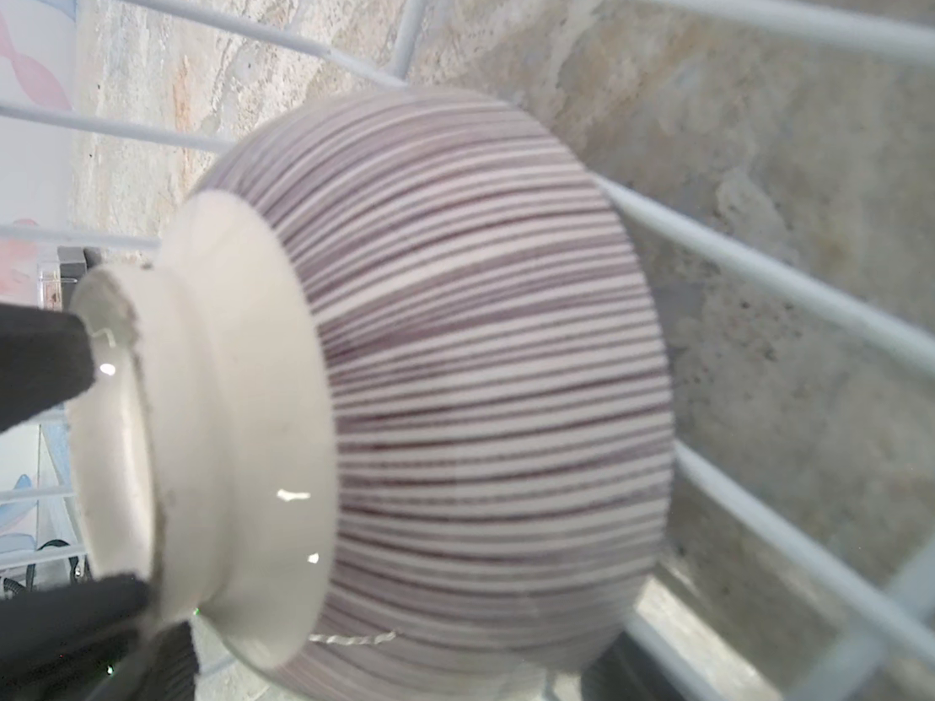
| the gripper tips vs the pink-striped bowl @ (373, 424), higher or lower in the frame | lower |
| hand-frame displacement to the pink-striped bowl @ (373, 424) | 0.001 metres to the left, 0.047 metres up, 0.005 metres back |
